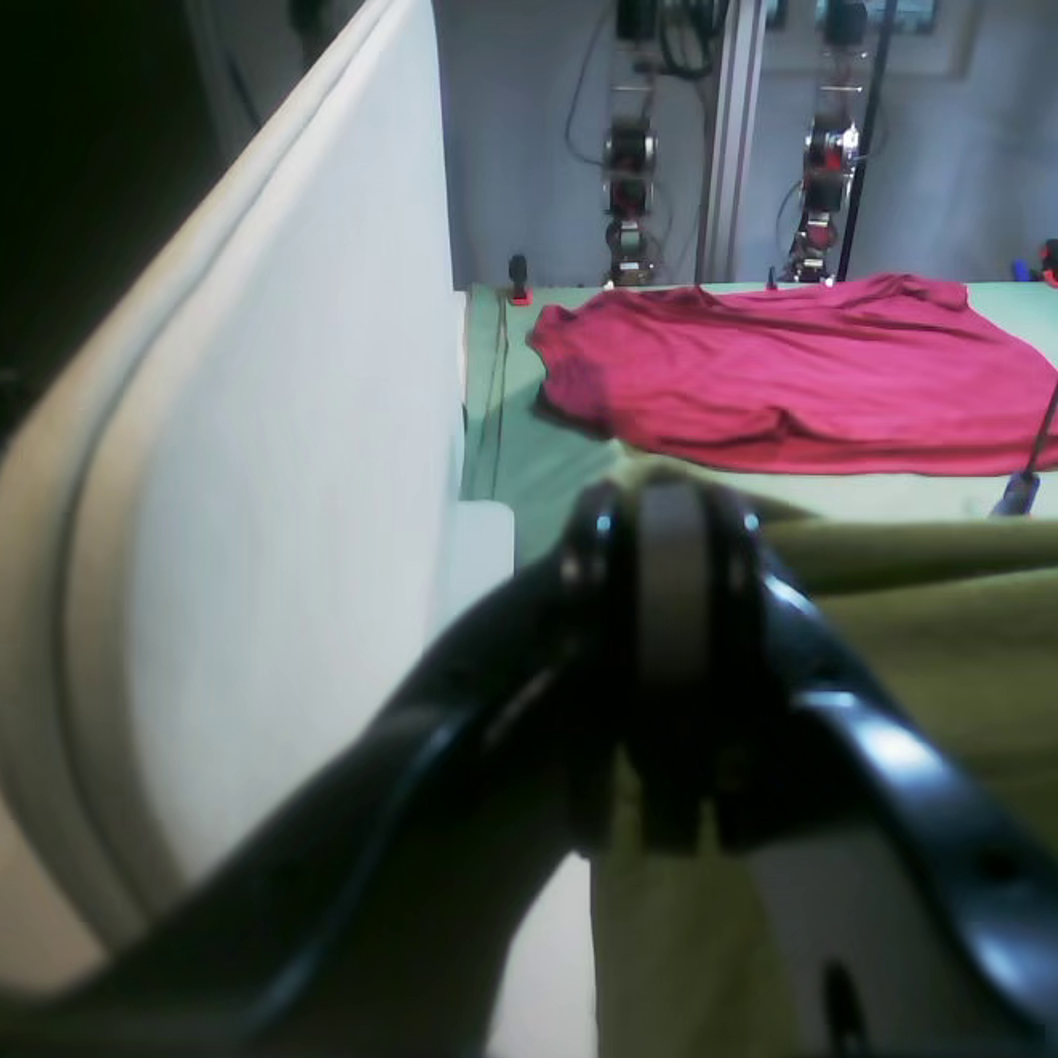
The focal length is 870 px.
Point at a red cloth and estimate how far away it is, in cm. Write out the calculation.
Pixel: (852, 378)
Edge pixels: (547, 370), (1055, 376)
Apparent span = √((1055 − 547)² + (376 − 370)²) = 508 px
True span ≈ 62.1 cm
Distance from the camera = focal length × true span ÷ apparent span = 870 × 62.1 ÷ 508 = 106.4 cm
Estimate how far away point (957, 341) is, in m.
1.121
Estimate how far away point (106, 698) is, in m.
0.164
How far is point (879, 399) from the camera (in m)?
1.023
